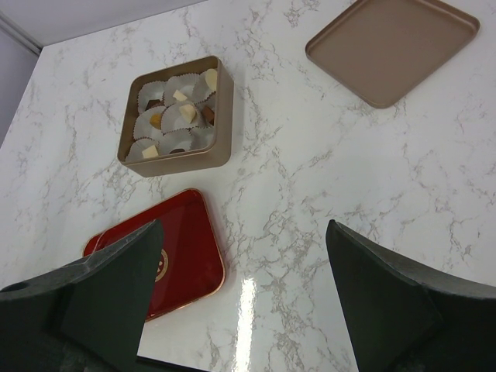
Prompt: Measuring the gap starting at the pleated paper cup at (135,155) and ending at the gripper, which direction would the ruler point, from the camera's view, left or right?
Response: Right

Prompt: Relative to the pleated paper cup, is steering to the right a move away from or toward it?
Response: Away from

